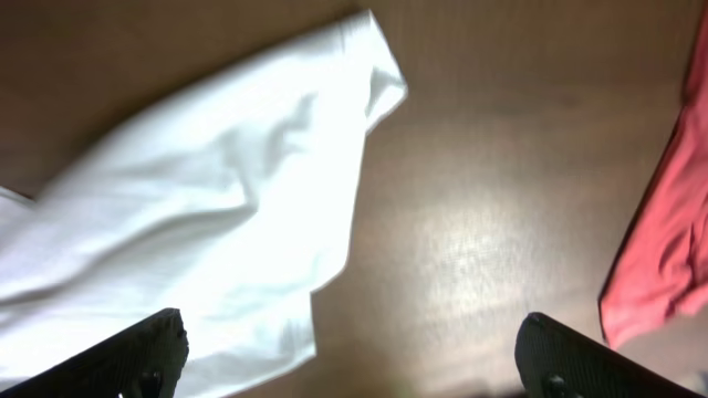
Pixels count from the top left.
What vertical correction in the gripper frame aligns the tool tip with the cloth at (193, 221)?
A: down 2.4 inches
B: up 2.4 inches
A
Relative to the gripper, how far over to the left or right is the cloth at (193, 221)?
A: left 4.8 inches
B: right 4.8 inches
A
